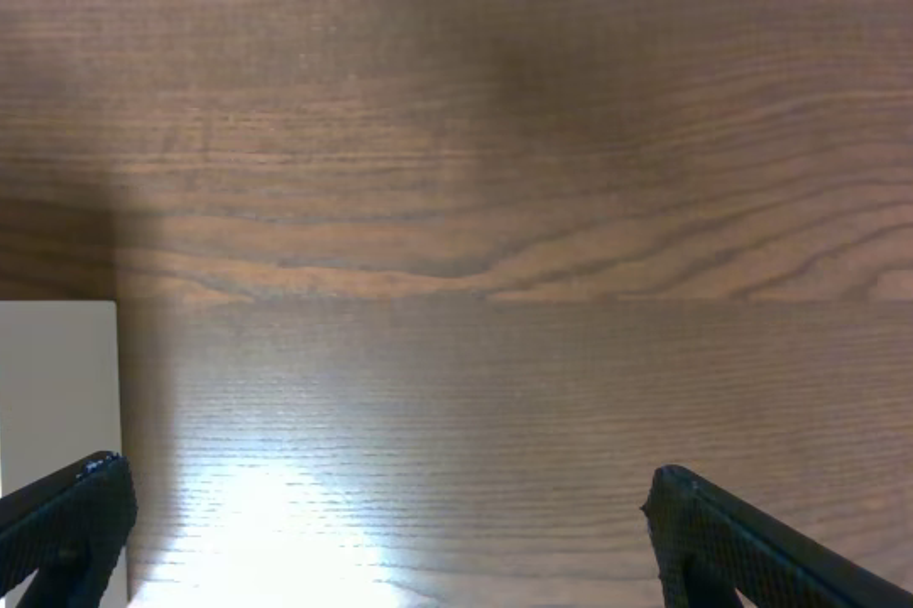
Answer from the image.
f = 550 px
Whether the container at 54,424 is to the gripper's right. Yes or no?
No.
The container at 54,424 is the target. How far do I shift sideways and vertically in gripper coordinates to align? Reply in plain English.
The sideways and vertical offset from the gripper's axis to the container at 54,424 is 156 millimeters left and 88 millimeters down.
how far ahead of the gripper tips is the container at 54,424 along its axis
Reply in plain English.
Only counting the approach direction, the container at 54,424 is forward of the fingertip plane by 136 millimeters.
